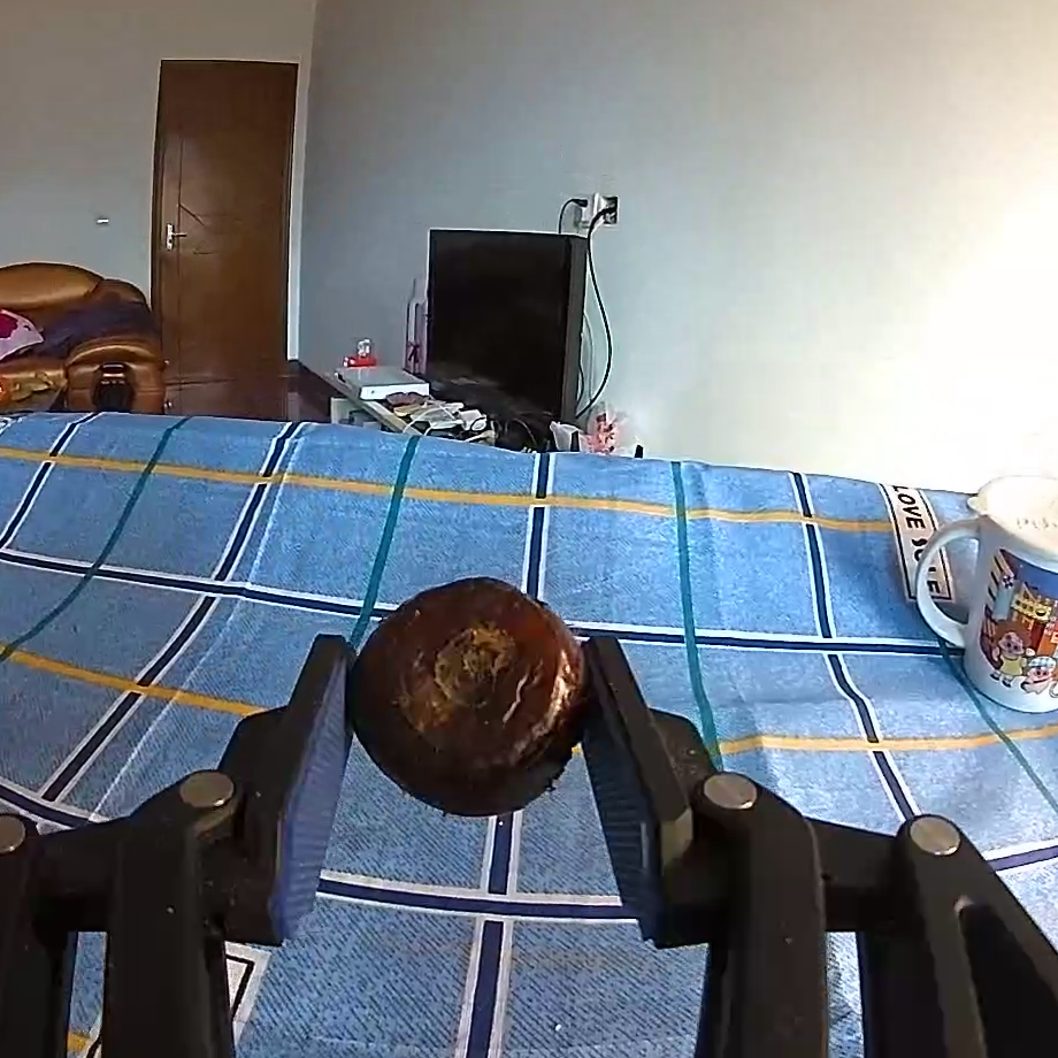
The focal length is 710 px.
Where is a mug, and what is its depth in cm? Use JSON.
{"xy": [1034, 588], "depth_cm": 23.9}
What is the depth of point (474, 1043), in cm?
13.6
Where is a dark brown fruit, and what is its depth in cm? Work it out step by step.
Position in the image: (469, 694)
Endpoints: (370, 636), (571, 756)
Span in the image = √((571 − 370)² + (756 − 636)²) = 234 px
Physical span ≈ 3.7 cm
Depth = focal length × physical span ÷ span in the image = 710 × 3.7 ÷ 234 = 11.2 cm
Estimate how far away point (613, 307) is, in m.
1.68
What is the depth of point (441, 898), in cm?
18.4
